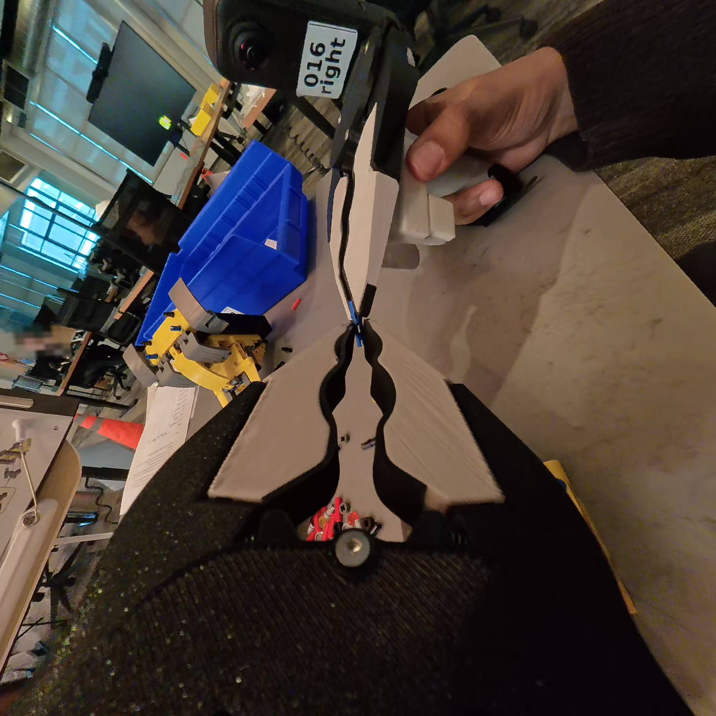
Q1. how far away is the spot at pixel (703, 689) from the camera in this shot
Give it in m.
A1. 0.099 m

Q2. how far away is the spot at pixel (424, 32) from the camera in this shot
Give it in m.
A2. 1.914 m

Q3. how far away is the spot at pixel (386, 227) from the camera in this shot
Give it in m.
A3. 0.143 m

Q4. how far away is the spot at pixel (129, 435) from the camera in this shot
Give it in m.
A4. 2.459 m

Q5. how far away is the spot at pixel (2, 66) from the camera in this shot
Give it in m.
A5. 4.324 m

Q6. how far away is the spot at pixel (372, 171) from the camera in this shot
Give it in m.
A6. 0.139 m

